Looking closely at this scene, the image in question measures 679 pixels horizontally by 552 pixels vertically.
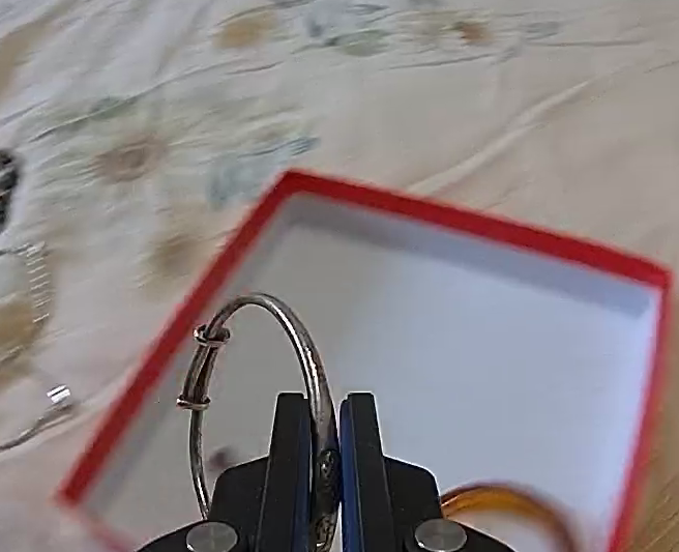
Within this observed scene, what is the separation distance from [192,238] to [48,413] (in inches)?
5.18

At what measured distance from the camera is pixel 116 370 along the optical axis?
313mm

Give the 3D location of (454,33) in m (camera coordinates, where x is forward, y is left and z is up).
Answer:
(0.511, -0.099, 0.206)

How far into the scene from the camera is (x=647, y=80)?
1.402 ft

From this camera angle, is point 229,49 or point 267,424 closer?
point 267,424

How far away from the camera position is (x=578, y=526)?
23.5cm

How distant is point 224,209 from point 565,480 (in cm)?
24.4

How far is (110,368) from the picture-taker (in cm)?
31.5

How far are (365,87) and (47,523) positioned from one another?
0.357m

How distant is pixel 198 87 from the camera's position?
0.486 meters

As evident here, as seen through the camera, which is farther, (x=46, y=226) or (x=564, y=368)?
(x=46, y=226)

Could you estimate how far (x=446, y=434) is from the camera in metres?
0.275

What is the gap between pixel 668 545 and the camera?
218 millimetres

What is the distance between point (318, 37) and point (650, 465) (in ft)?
1.419

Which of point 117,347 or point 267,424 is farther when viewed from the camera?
point 117,347

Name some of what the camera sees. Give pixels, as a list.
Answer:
- thin silver bangle (278, 329)

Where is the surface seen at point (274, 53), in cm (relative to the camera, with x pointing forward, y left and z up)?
(51.6, 5.4, 18.8)

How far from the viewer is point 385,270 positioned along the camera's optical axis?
33.8 cm
